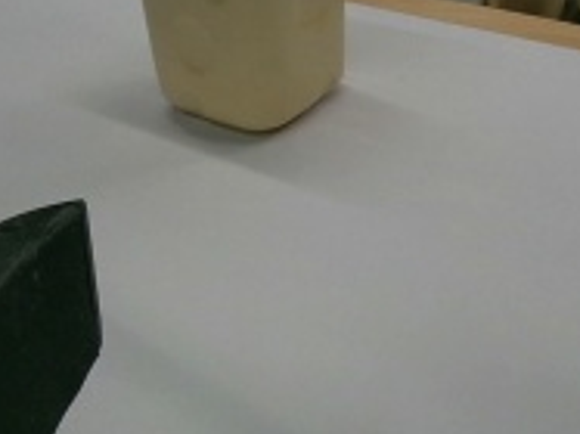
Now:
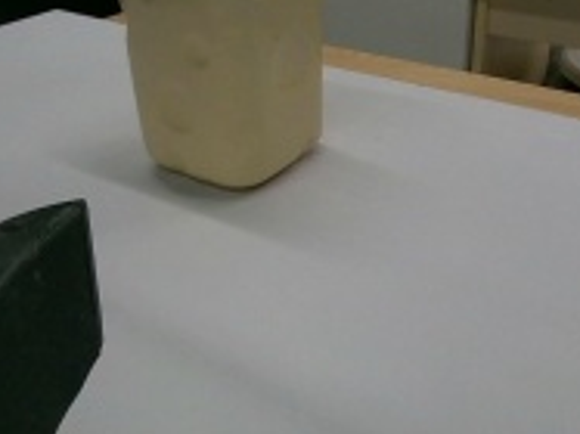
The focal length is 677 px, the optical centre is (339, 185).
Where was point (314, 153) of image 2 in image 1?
[337, 94]
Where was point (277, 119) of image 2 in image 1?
[298, 59]
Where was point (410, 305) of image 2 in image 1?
[440, 254]
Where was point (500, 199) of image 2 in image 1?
[531, 143]
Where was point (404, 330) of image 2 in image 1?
[434, 280]
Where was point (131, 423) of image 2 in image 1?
[158, 376]
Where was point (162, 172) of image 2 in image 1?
[178, 114]
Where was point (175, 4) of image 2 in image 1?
out of view
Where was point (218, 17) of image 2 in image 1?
out of view
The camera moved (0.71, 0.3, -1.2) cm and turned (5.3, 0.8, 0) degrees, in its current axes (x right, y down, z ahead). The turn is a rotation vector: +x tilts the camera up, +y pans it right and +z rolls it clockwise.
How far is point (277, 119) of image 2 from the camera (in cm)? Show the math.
Same point in image 1: (298, 59)
Lens distortion: small
Without the rotation = (298, 59) rotated by (-5.3, -0.8, 0) degrees = (289, 123)
Parallax in x = 289 - 277 = 12 px
Pixels from centre = 289 - 339 = -50 px
Depth = (focal length · move right - pixels from centre · move ahead) / parallax = (677 · 0.71 - (-50) · (-1.2)) / 12 = (480.67 - 60) / 12 = 420.67 / 12 = 35.1 cm
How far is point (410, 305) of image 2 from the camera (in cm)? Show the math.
Same point in image 1: (440, 254)
Lens distortion: small
Without the rotation = (440, 254) rotated by (-5.3, -0.8, 0) degrees = (432, 318)
Parallax in x = 432 - 410 = 22 px
Pixels from centre = 432 - 339 = 93 px
Depth = (focal length · move right - pixels from centre · move ahead) / parallax = (677 · 0.71 - 93 · (-1.2)) / 22 = (480.67 - (-111.6)) / 22 = 592.27 / 22 = 26.9 cm
